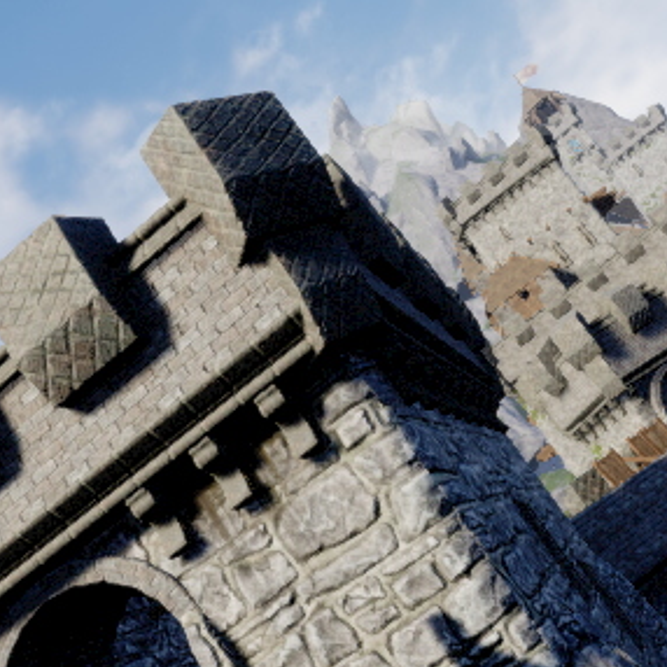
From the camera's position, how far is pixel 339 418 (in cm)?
860

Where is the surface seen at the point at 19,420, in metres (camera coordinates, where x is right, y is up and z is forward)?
(-3.77, -1.12, 9.61)

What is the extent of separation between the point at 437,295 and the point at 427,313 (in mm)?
515

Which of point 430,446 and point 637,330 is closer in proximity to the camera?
point 430,446

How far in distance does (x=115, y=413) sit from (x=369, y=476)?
123 inches

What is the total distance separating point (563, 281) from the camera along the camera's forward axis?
6235 cm

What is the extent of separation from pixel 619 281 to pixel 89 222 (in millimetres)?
44614

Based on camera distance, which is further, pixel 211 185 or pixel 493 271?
pixel 493 271

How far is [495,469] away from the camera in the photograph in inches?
466

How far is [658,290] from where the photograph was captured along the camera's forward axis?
102 feet

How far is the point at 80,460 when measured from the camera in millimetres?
9194

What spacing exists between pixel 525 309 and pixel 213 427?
55.2 m

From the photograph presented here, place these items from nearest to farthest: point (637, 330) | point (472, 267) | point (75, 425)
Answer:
point (75, 425) → point (637, 330) → point (472, 267)

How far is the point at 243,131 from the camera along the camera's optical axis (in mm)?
8990

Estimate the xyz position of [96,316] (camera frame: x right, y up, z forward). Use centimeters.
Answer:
(-262, 15, 892)

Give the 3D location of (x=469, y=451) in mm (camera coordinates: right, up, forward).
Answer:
(2075, -1788, 10900)

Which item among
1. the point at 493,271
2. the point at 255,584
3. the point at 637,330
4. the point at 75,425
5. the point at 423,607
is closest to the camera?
the point at 423,607

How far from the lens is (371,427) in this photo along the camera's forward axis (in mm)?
8457

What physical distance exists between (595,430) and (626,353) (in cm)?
427

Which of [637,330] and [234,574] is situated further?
[637,330]

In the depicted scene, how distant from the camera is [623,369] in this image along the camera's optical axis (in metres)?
29.2

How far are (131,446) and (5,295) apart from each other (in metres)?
2.32

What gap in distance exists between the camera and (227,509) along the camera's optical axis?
8.91 meters
